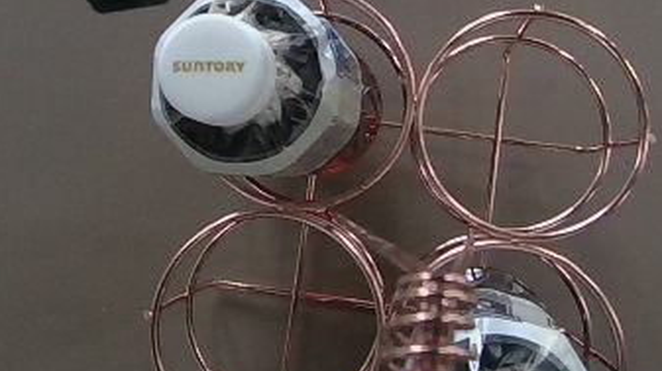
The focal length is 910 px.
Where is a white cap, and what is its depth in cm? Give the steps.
Pixel: (213, 61)
Endpoints: (156, 64), (273, 76)
Size in pixels = √((273 − 156)² + (76 − 64)²) = 118 px
Real size ≈ 3.3 cm
Distance from the camera = focal length × real size ÷ size in pixels = 910 × 3.3 ÷ 118 = 25.4 cm
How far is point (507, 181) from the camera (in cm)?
46.5
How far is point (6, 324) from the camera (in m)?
0.44
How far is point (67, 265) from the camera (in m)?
0.45
